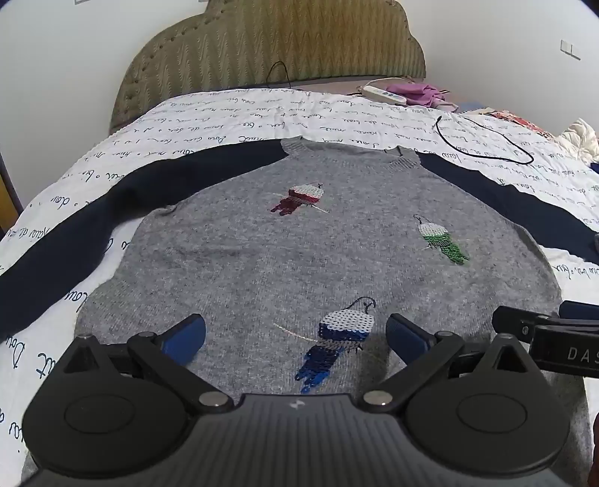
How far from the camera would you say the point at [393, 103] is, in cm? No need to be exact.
Roughly 84 cm.

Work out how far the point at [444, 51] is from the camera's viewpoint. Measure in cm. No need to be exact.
About 151 cm.

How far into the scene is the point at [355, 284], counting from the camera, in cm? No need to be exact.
I'd say 20 cm.

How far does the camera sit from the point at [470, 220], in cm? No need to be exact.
Maybe 27 cm.

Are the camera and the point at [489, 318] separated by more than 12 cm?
yes

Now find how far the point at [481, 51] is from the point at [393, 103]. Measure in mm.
The distance is about 1410 mm.

